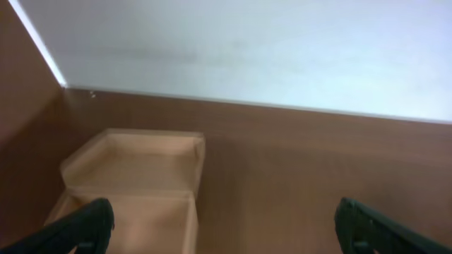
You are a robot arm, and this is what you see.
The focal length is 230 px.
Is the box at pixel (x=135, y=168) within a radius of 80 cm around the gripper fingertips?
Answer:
Yes
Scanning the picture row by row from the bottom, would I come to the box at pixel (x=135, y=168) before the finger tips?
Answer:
No
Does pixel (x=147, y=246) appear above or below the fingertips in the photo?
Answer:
Below
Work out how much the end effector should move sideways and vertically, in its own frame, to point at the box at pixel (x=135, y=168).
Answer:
18.3 cm left, then 20.3 cm down
